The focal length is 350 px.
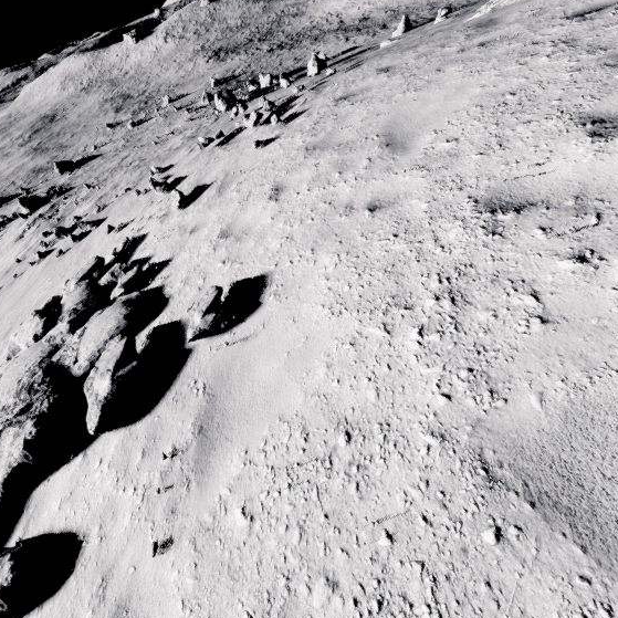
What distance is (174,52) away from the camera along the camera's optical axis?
255 feet

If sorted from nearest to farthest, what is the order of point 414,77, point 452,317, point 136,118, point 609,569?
1. point 609,569
2. point 452,317
3. point 414,77
4. point 136,118

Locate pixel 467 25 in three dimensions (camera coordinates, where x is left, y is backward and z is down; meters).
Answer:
(-3.19, -6.95, -5.70)

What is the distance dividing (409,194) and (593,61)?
2.33 m

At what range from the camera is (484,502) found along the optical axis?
1726 millimetres

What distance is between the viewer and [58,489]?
13.0ft

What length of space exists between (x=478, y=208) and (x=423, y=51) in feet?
19.5

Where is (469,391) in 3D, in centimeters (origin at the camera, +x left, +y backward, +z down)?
(-97, -210, 50)

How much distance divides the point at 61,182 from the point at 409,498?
142 ft

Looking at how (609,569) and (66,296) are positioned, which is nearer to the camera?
(609,569)

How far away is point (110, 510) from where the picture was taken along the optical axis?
3237 mm

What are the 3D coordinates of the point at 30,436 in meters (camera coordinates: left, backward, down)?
(3.16, -4.16, 1.45)

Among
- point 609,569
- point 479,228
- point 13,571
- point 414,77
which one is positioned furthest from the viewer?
point 414,77

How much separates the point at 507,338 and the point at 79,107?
316 feet

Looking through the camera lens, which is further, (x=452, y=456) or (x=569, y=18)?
(x=569, y=18)

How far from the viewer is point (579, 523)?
1492 mm

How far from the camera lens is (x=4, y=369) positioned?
672 centimetres

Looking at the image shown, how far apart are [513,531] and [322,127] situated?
672 cm

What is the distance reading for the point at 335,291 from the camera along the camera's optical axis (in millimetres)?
3397

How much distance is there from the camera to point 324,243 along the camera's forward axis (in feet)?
13.2

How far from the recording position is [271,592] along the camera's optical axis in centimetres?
203

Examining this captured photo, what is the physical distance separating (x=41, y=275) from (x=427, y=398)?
14.8 meters

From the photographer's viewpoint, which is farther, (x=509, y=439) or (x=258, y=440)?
(x=258, y=440)
